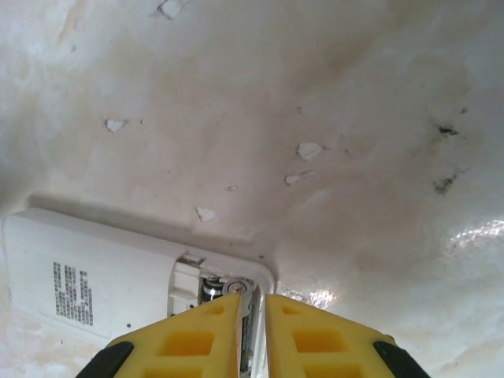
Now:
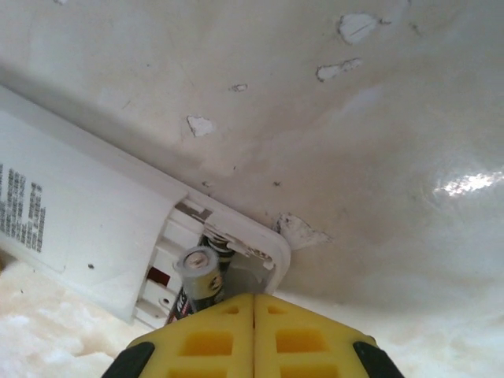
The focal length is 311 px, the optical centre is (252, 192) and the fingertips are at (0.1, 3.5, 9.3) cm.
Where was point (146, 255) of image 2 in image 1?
[164, 303]
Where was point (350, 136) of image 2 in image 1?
[311, 222]
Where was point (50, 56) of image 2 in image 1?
[101, 165]
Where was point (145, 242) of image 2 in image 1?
[160, 293]
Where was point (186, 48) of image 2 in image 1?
[195, 161]
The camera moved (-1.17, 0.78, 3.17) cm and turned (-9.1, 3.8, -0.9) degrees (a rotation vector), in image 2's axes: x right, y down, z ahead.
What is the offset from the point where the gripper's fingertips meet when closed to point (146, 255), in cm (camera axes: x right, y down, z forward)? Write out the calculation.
In image 1: (164, 303)
Lens distortion: small
Corrected for the turn = (164, 303) rotated by (9.1, -3.8, 0.9) degrees = (144, 250)
Parallax in y = 250 - 255 = -5 px, too small to triangulate
Estimated depth ≈ 8.9 cm
Right of the camera = (x - centre x) * depth / focal length = (146 - 252) * 8.9 / 311 = -3.0 cm
Down from the camera = (y - centre y) * depth / focal length = (255 - 192) * 8.9 / 311 = 1.8 cm
Offset = (right, down, depth) - fingertips = (-3.0, 1.8, 8.9) - (0.1, 3.5, 9.3) = (-3.1, -1.7, -0.4) cm
Between the fingers? maybe
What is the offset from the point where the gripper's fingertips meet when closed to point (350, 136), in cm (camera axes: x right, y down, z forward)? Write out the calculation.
In image 1: (311, 222)
Lens distortion: small
Corrected for the turn = (311, 222) rotated by (9.1, -3.8, 0.9) degrees = (290, 173)
Parallax in x = 290 - 350 = -60 px
Pixels from centre = 290 - 252 = 38 px
Depth = (focal length * move right - pixels from centre * move ahead) / parallax = (311 * (-1.17) - 38 * 3.17) / (-60) = (-363.87 - 120.46) / (-60) = -484.33 / (-60) = 8.1 cm
Right of the camera = (x - centre x) * depth / focal length = (350 - 252) * 8.1 / 311 = 2.6 cm
Down from the camera = (y - centre y) * depth / focal length = (136 - 192) * 8.1 / 311 = -1.5 cm
Offset = (right, down, depth) - fingertips = (2.6, -1.5, 8.1) - (0.1, 3.5, 9.3) = (2.5, -5.0, -1.2) cm
Between the fingers? no
